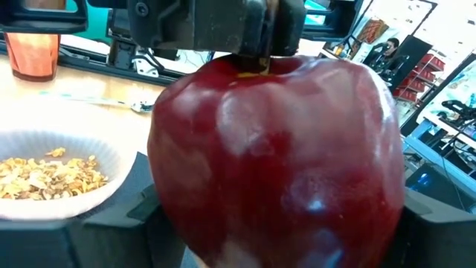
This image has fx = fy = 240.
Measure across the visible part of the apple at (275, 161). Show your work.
Physical span ≈ 6.9 cm
Opposite edges: (150, 161), (403, 161)
Span in pixels = 403 - 150 = 253 px
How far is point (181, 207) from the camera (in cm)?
6.6
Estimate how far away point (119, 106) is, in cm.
47.3
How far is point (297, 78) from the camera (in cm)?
6.4
